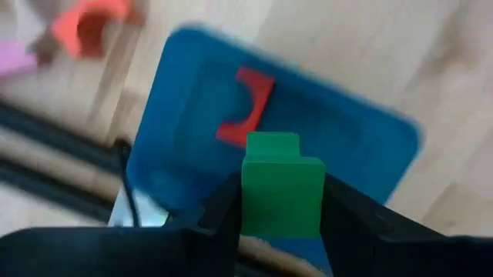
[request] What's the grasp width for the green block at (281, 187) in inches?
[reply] 1 inch
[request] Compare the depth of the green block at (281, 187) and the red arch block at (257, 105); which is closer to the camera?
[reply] the green block
